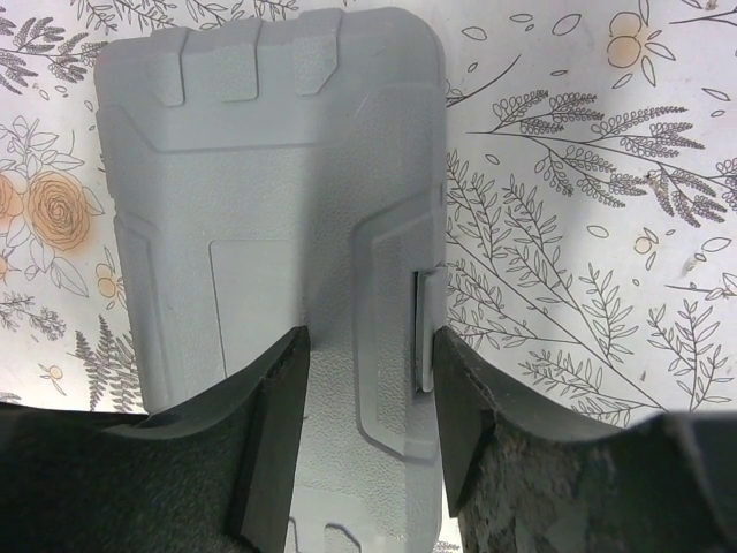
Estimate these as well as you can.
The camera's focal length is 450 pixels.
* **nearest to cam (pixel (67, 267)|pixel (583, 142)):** pixel (583, 142)
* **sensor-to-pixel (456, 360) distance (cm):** 11.0
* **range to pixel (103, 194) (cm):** 21.2
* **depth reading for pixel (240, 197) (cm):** 14.3
